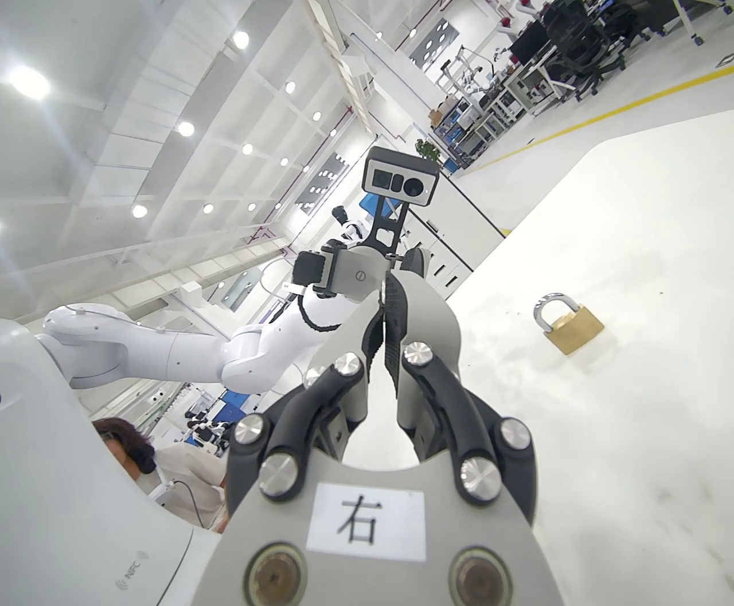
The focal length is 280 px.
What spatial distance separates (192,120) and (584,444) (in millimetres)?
4384

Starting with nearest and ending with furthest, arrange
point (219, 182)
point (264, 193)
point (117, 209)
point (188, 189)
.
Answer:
point (117, 209), point (188, 189), point (219, 182), point (264, 193)

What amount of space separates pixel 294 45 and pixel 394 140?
2.787 m

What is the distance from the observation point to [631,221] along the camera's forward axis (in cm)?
29.9

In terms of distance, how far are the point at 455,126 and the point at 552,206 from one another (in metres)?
6.026

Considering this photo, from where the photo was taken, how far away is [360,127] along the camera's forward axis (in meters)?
5.926

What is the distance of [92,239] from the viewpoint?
124.10 inches

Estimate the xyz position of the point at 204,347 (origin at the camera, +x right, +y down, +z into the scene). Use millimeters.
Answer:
(-308, 106, 486)

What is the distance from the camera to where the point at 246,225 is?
5.960m

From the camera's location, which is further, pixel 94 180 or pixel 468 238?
pixel 94 180

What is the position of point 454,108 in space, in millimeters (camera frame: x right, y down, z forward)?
(1638, -3597, 5336)

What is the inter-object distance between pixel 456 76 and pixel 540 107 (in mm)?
1921

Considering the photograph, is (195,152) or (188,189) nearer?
(195,152)

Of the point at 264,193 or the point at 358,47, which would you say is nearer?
the point at 358,47

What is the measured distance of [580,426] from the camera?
205 millimetres

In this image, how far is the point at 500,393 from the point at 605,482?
135 mm

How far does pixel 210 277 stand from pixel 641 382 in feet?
20.497

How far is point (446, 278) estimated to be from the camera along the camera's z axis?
208.7cm

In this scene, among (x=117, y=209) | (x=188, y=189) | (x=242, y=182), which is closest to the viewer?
(x=117, y=209)

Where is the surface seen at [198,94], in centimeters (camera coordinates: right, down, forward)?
(-202.4, -225.1, 296.7)

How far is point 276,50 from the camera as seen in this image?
347.2 cm

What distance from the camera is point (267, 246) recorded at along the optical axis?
6.147 m

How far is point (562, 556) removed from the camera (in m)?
0.156
